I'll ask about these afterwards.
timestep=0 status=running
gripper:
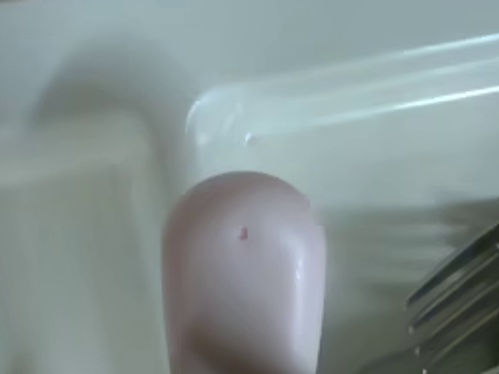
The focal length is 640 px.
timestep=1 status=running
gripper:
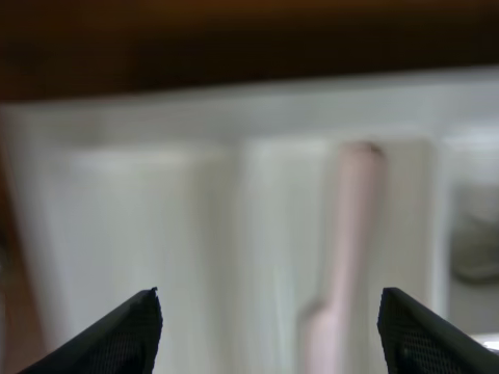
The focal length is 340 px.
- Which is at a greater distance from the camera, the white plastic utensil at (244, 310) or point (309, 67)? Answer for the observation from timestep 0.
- Point (309, 67)
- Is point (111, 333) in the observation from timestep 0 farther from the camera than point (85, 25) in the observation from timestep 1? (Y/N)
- N
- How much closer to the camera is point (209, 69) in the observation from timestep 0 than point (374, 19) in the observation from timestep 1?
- 6 cm
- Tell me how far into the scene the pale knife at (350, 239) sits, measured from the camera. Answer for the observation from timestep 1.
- 19 cm
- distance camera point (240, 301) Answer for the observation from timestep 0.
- 8 cm
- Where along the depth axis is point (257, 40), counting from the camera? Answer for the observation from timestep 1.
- 17 cm
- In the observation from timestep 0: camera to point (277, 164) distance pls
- 15 cm
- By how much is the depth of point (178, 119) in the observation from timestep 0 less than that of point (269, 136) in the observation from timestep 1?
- 7 cm
